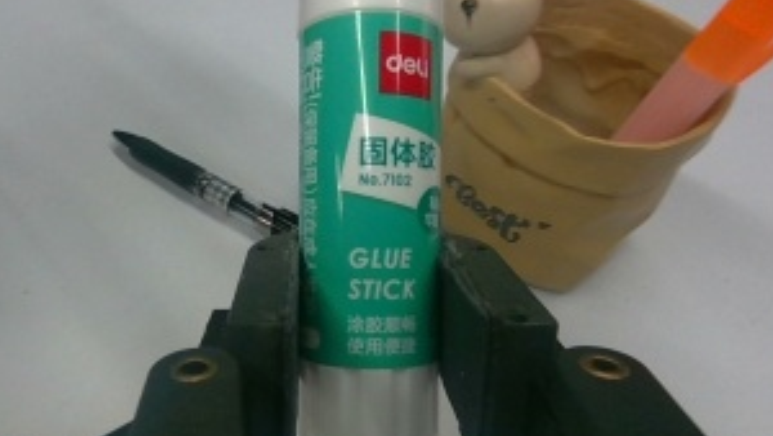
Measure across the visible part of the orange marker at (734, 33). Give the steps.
Physical span: about 1.5 cm
Edges: (716, 15), (763, 63)
Span in the image = sqrt((763 - 716)^2 + (63 - 15)^2) = 67 px
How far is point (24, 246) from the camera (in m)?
0.230
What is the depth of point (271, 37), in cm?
30.3
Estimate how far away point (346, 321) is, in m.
0.084
